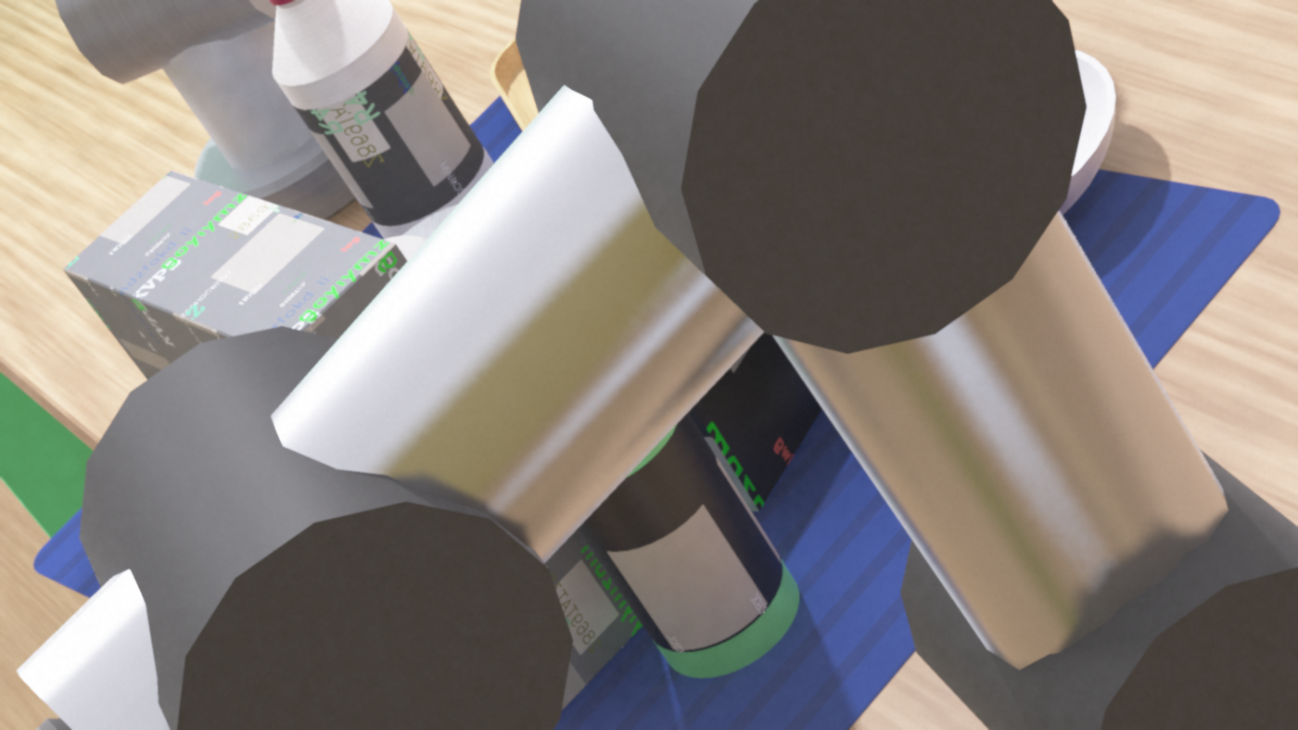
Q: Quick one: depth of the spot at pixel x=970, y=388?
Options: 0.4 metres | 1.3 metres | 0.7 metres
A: 0.7 metres
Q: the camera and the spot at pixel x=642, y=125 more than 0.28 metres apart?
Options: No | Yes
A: Yes
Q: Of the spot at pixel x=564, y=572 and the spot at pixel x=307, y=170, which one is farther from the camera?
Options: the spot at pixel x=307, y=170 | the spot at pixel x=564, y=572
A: the spot at pixel x=307, y=170
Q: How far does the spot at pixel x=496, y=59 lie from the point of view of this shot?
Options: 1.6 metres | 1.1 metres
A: 1.6 metres
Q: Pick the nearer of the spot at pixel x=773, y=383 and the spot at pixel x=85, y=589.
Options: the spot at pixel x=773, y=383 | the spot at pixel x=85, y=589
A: the spot at pixel x=773, y=383
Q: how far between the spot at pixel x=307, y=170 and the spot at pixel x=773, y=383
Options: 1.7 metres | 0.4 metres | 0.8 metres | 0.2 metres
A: 0.4 metres
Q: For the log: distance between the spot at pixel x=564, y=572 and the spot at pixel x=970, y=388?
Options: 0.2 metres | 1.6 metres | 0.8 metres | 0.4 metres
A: 0.4 metres
